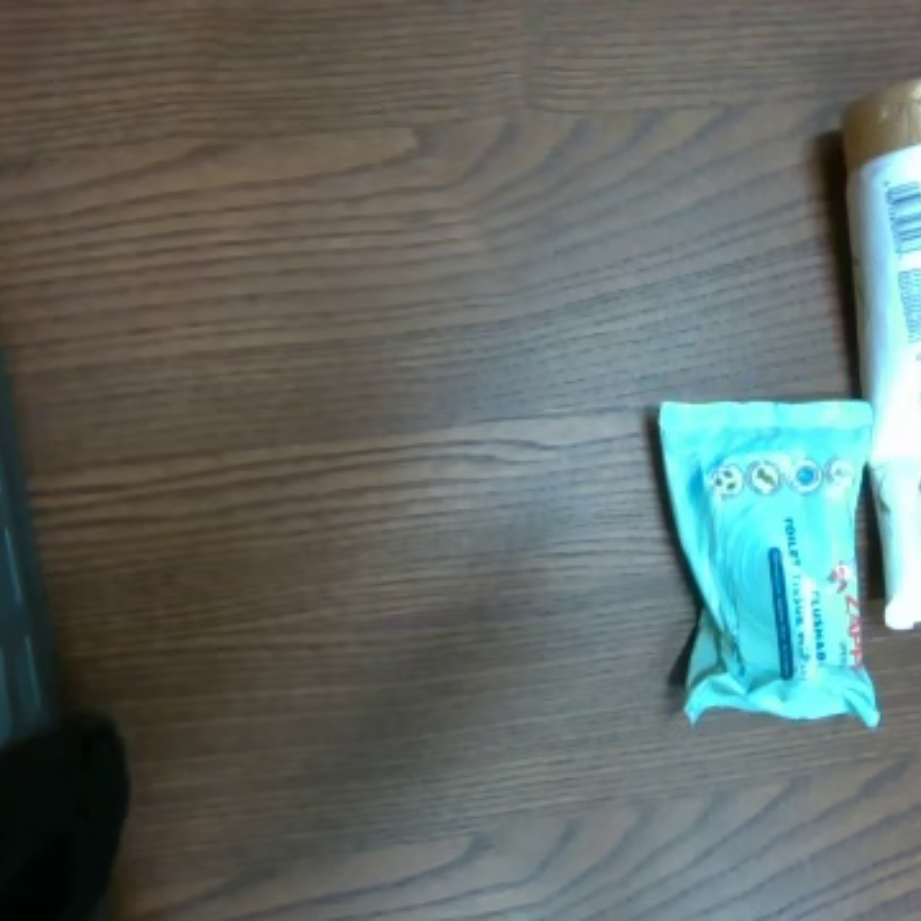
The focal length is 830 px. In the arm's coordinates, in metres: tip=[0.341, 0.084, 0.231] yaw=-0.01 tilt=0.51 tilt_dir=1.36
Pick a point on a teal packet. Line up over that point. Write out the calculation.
Teal packet: pixel (763, 459)
Going straight down, the gripper lands at: (480, 573)
Gap right in the image: about 0.109 m
Gap up in the image: about 0.047 m
Image right, in the arm's axes = (cos(yaw), sin(yaw)) = (cos(-0.01), sin(-0.01)) = (1.000, -0.010)
Image up, in the arm's axes = (-sin(yaw), cos(yaw)) = (0.010, 1.000)
Move = gap right * image right + gap up * image up = 0.109 * (1.000, -0.010) + 0.047 * (0.010, 1.000) = (0.109, 0.046) m
Goal = tip + move = (0.341, 0.084) + (0.109, 0.046) = (0.450, 0.130) m
Distance to move = sqrt(0.109^2 + 0.046^2) = 0.118 m
Already lined up (within 0.02 m)? 0.118 >= 0.02, so no
